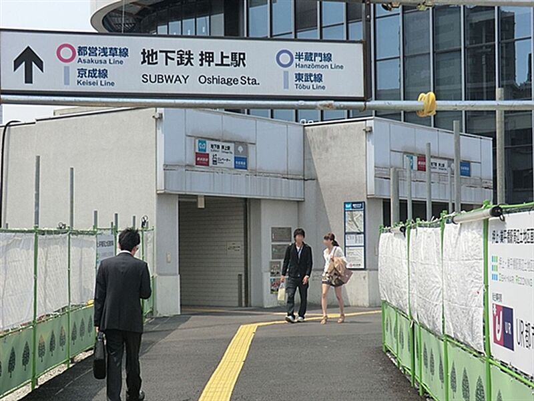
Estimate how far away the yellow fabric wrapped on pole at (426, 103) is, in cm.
1003.1
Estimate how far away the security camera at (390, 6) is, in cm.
977.3
